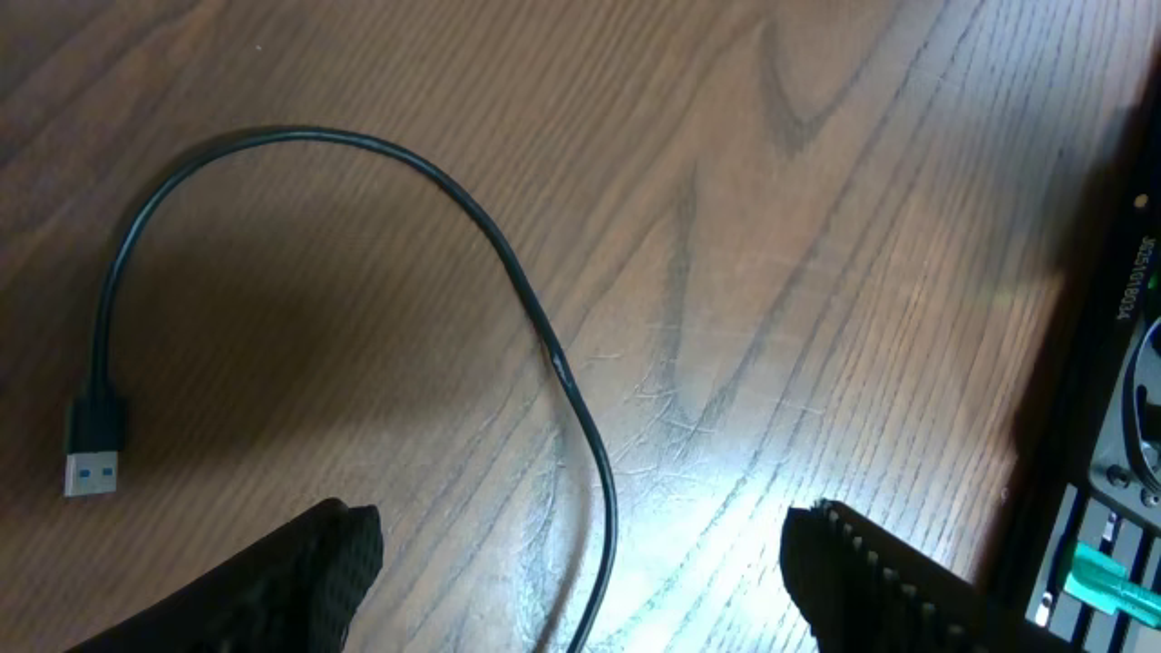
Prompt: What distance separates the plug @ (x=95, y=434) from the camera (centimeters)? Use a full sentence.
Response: The camera sees the plug @ (x=95, y=434) at a depth of 18cm.

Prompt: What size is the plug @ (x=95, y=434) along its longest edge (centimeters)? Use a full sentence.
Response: The real-world length of the plug @ (x=95, y=434) comes to approximately 3cm.

